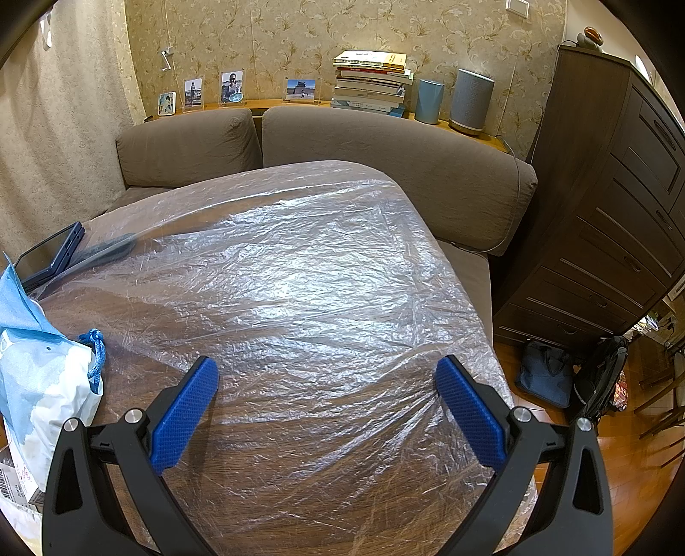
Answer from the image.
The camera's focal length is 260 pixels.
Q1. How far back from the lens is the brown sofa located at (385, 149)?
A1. Maybe 70.1 cm.

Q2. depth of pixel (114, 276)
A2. Around 14.1 cm.

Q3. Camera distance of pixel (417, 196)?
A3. It's 77.0 cm away.

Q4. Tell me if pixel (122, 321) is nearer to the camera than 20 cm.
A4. Yes.

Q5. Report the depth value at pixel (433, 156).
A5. 66.6 cm.

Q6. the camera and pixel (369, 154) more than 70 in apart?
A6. No.

